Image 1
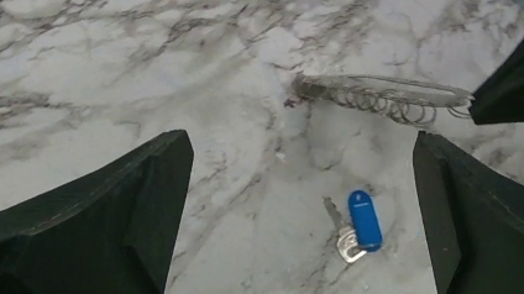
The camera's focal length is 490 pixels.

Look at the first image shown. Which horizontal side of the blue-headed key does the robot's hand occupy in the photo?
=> left
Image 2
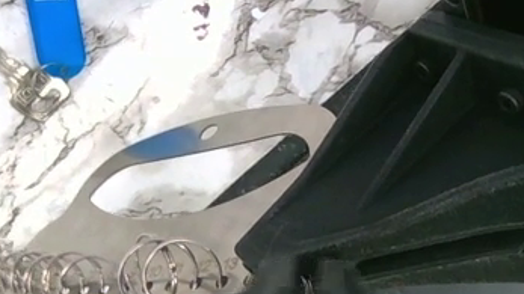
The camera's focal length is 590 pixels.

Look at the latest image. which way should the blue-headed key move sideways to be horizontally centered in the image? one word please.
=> right
